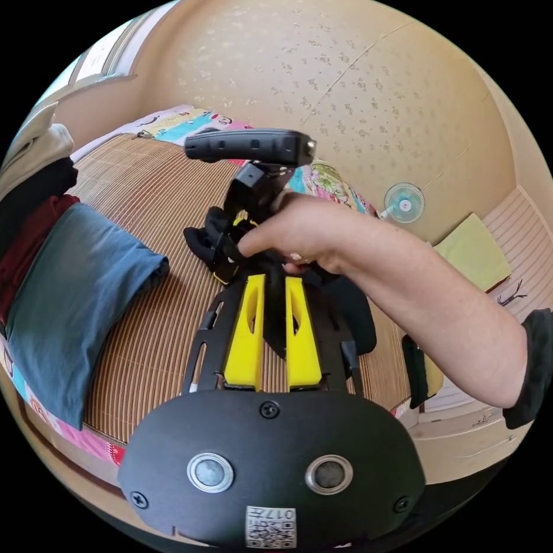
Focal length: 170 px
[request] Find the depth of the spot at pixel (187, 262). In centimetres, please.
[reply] 30.8
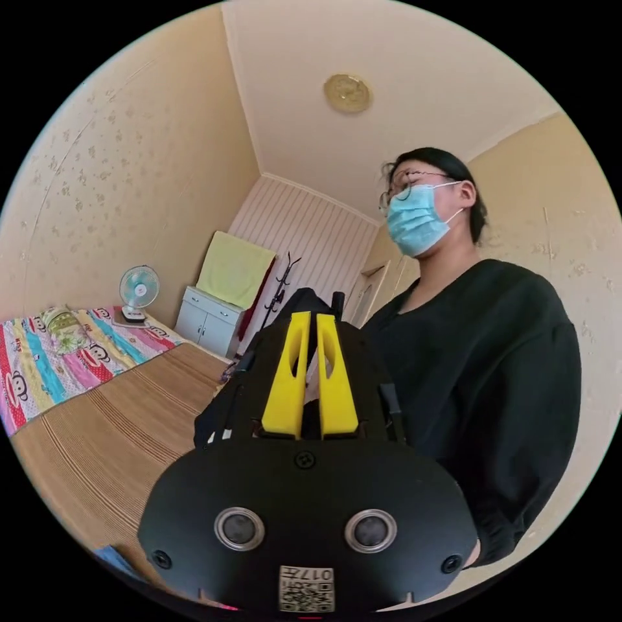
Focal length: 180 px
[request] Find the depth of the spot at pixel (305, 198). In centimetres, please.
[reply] 283.8
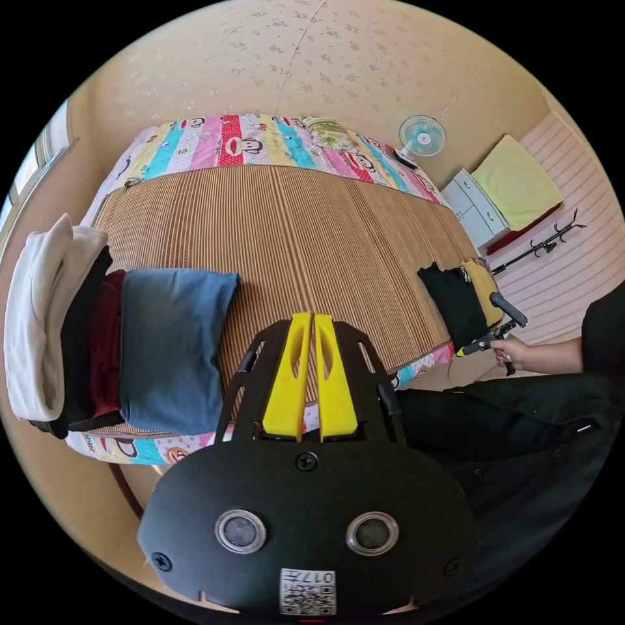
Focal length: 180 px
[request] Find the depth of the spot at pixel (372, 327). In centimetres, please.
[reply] 52.3
